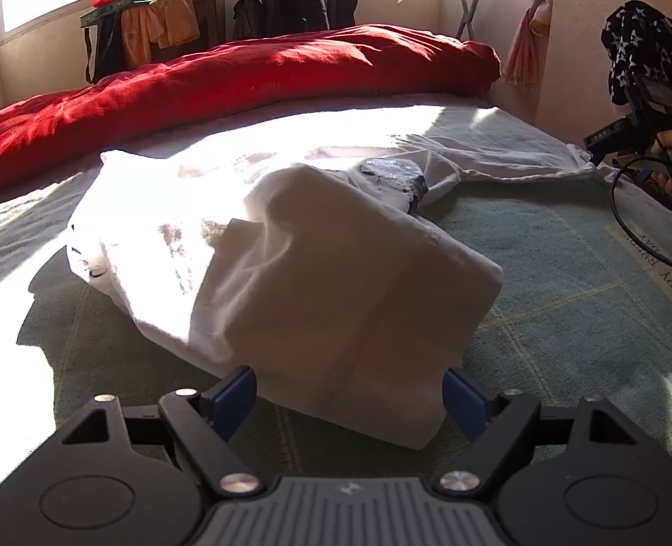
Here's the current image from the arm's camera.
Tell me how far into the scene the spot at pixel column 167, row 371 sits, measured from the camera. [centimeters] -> 21.8
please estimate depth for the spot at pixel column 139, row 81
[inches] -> 24.7
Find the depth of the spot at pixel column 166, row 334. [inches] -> 6.4
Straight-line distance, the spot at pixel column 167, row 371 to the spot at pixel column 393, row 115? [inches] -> 22.8
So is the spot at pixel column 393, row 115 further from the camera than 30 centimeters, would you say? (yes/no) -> Yes
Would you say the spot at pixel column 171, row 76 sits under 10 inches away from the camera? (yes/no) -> No
